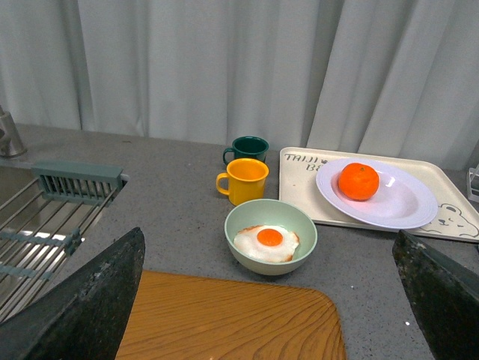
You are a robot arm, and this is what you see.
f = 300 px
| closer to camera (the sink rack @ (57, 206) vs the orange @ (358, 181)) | orange |
